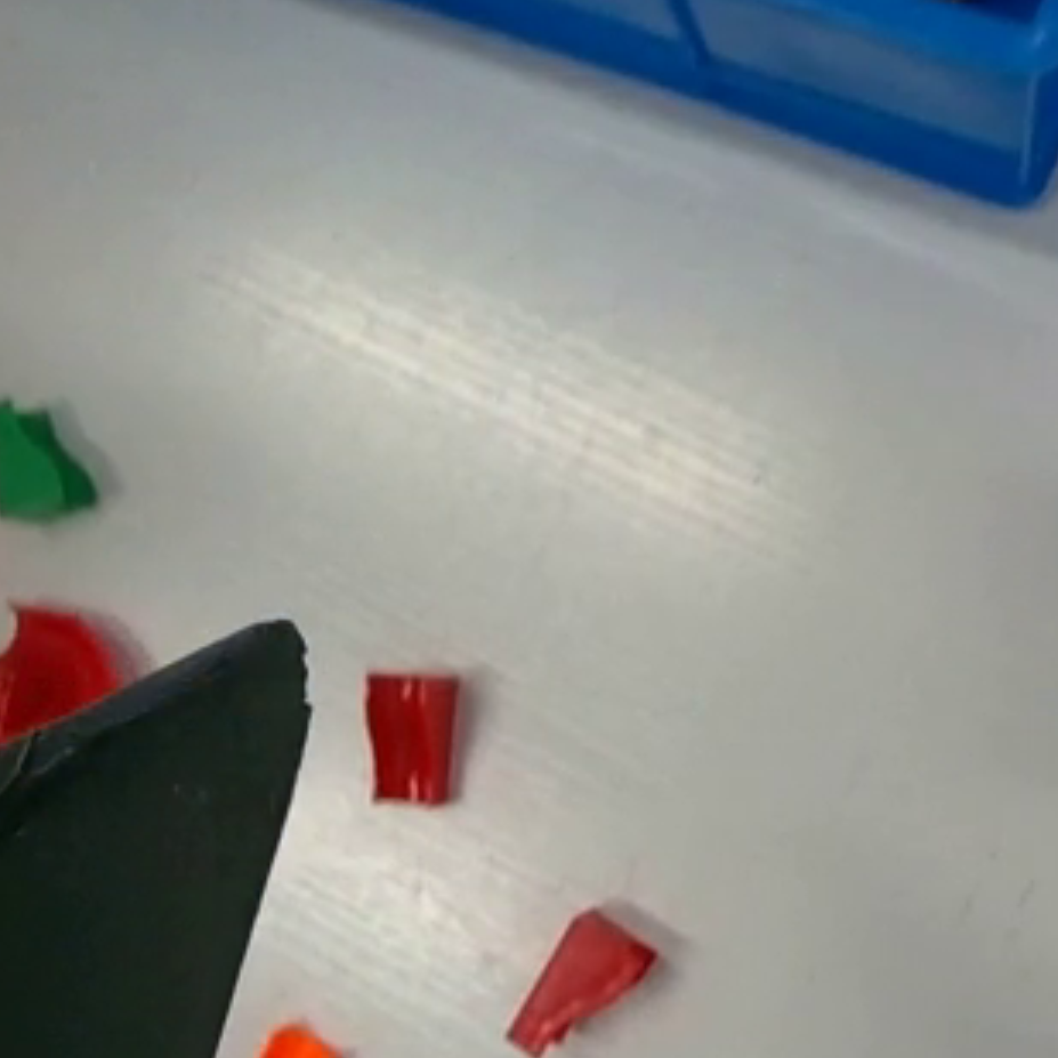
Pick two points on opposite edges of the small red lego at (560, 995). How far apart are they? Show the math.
Real size ≈ 3.5 cm
Edge pixels: (516, 1041), (624, 932)
Apparent size = sqrt((624 - 516)^2 + (1041 - 932)^2) = 153 px
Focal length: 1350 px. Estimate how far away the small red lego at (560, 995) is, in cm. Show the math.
Distance from the camera = focal length * real size / apparent size = 1350 * 3.5 / 153 = 30.9 cm
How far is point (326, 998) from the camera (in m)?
0.329
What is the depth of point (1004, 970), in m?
0.301
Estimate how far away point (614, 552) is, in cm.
33.3
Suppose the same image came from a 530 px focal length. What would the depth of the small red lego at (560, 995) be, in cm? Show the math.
Distance from the camera = focal length * real size / apparent size = 530 * 3.5 / 153 = 12.1 cm
